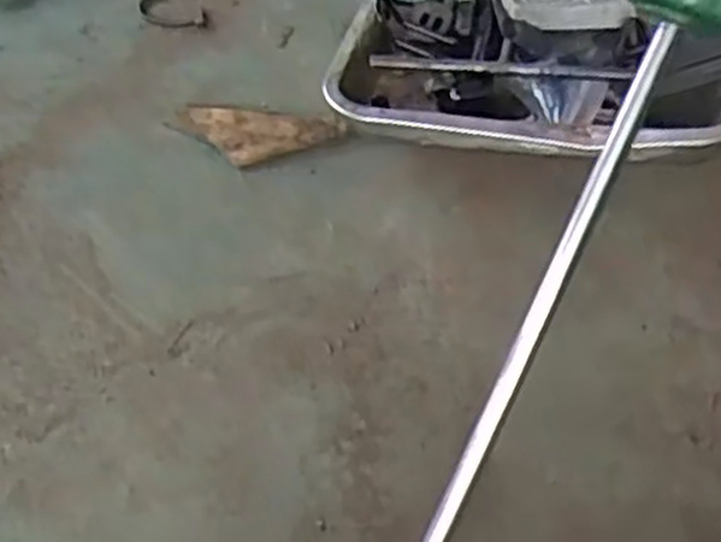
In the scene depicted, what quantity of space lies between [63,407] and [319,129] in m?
0.280

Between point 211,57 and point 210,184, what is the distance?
0.149m

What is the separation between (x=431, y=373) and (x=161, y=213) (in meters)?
0.233

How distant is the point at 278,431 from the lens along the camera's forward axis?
56.5 centimetres

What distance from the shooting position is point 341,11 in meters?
0.848

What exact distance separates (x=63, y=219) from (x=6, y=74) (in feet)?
0.583

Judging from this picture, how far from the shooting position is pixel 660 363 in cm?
59.4

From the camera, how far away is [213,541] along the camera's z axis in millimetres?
524

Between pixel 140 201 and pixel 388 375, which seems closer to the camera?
pixel 388 375

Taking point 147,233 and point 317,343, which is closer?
point 317,343

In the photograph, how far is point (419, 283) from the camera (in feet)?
2.092

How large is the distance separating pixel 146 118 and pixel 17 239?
0.149 metres

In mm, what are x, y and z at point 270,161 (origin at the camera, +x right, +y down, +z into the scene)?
(-67, -81, 706)

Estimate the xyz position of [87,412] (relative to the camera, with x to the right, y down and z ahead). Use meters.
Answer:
(-0.165, 0.085, 0.574)

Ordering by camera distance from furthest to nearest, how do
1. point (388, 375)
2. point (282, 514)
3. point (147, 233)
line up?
1. point (147, 233)
2. point (388, 375)
3. point (282, 514)

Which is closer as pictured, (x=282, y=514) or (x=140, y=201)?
(x=282, y=514)

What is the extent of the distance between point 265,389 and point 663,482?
24.1 centimetres

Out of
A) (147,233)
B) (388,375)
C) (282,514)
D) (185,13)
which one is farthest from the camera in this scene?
(185,13)

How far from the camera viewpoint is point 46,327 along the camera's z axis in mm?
615

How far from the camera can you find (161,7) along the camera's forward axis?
82.7 cm

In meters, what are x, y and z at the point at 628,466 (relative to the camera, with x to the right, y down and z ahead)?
(0.156, 0.113, 0.550)

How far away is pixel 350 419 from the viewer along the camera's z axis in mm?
570

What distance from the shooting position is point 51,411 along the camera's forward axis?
0.573 metres
